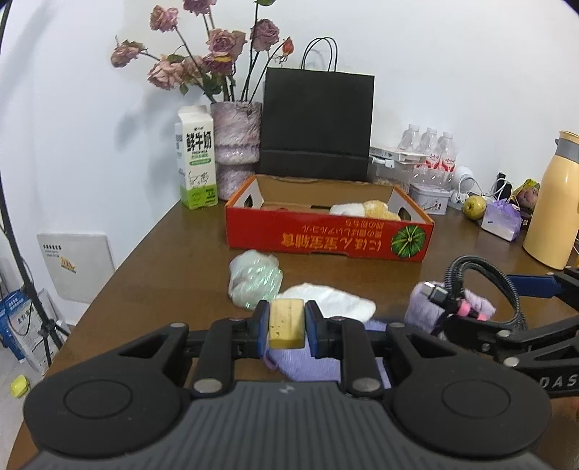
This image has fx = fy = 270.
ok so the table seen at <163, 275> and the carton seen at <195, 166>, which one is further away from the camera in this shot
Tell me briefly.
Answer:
The carton is further away.
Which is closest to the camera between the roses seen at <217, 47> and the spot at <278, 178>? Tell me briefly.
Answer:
The roses seen at <217, 47> is closer.
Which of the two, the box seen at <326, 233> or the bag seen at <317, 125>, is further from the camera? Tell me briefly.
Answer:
The farther one is the bag.
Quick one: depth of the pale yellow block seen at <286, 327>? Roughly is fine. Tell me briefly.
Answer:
About 13 centimetres.
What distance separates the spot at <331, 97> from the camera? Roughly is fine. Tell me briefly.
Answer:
I'd say 54 centimetres.
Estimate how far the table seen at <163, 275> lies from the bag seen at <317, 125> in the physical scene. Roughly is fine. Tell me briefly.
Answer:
I get 45 centimetres.
